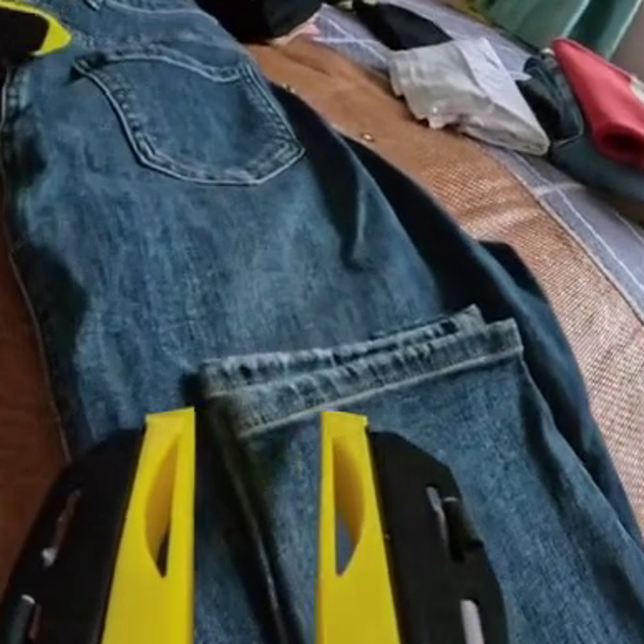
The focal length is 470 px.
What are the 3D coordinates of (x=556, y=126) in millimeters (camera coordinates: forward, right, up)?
(913, 496, 432)

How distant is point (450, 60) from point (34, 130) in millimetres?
784

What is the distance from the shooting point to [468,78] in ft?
2.666

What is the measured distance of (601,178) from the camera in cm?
86.6

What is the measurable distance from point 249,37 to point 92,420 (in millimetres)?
772

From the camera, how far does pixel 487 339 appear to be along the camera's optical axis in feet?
1.294

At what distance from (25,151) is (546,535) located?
1.761 ft

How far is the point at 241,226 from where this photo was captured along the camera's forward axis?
15.33 inches

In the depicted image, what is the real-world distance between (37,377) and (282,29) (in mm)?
789

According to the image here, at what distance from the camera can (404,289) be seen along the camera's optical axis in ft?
1.349

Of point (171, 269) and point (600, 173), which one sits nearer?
point (171, 269)

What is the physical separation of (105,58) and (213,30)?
6.56 inches

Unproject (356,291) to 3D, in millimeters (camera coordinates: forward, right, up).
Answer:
(392, 28, 26)

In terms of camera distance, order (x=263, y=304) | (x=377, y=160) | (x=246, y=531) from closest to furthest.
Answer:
(x=246, y=531) < (x=263, y=304) < (x=377, y=160)

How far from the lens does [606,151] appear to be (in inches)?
32.46

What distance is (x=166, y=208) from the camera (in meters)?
0.372

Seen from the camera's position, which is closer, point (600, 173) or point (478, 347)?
point (478, 347)

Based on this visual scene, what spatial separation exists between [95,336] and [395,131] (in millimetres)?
583

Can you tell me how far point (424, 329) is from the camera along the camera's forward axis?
0.381 meters

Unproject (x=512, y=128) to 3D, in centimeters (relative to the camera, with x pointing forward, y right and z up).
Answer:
(80.4, 34.5, 36.3)

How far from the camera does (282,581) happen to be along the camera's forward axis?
0.237 meters

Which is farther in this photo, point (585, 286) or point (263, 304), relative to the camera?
point (585, 286)

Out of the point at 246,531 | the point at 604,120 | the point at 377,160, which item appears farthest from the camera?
the point at 604,120
